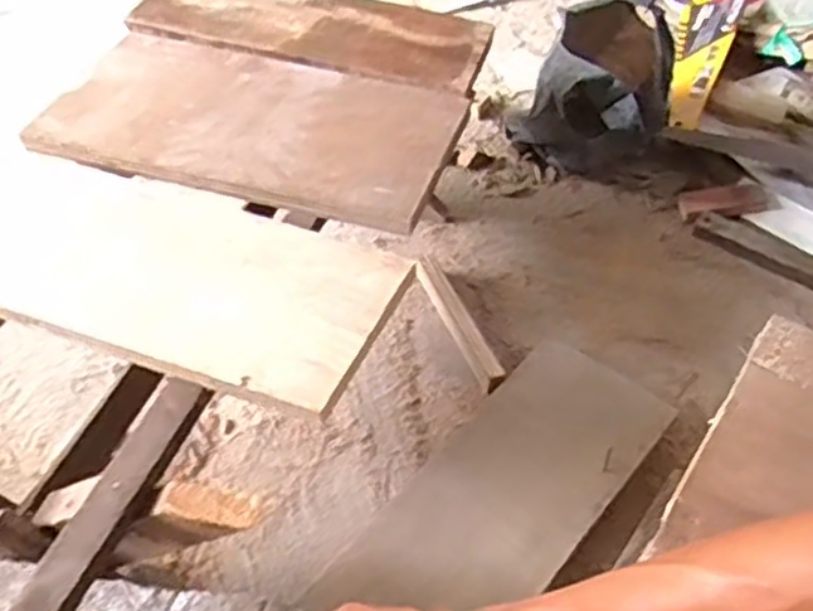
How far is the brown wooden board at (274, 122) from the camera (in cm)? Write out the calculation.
Edge pixels: (60, 96), (439, 179)
True size ~ 33.8 cm
Size in the image = sqrt((439 - 60)**2 + (179 - 96)**2) = 388 px
Focal length ~ 850 px
Distance = focal length * true size / size in the image = 850 * 33.8 / 388 = 74.0 cm
